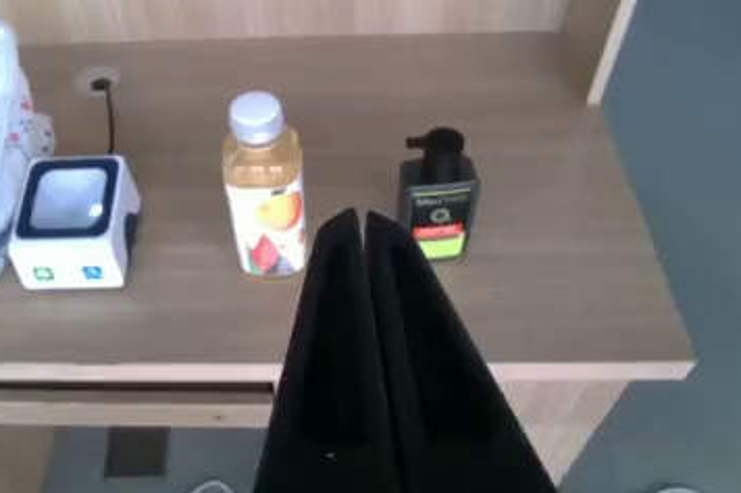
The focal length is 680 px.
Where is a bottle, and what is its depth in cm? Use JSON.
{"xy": [259, 150], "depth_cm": 49.8}
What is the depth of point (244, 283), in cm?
61.9
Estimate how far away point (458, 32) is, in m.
0.802
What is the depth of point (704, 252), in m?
1.564
